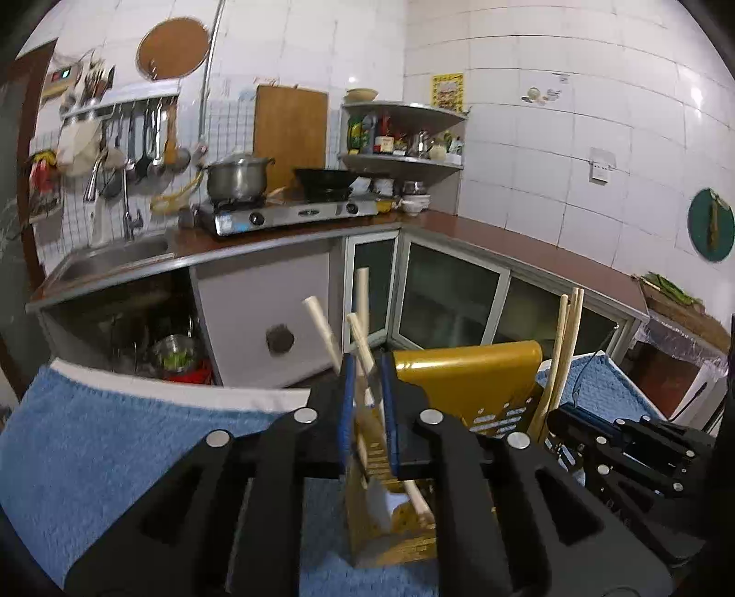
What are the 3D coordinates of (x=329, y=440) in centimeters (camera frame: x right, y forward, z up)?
(-1.0, 6.8, -3.9)

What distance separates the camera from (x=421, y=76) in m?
1.524

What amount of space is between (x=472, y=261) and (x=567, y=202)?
0.708 metres

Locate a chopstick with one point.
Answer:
(361, 342)

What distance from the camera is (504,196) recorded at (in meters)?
1.403

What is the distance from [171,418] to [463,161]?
178.3cm

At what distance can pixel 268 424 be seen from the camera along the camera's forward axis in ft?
0.896

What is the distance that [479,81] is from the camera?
125.4 cm

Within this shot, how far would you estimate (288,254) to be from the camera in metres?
1.022

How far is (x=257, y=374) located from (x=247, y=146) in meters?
1.087

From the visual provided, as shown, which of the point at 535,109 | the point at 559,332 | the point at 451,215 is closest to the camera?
the point at 559,332

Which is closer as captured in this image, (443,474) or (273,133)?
(443,474)

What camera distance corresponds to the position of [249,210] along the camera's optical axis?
2.880 ft

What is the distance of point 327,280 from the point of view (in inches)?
47.73

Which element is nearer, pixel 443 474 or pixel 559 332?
pixel 443 474

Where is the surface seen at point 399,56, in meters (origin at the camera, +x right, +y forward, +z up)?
(0.236, 1.516, 1.706)

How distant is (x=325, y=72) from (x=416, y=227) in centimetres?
108.7

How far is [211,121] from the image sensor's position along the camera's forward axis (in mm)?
1009
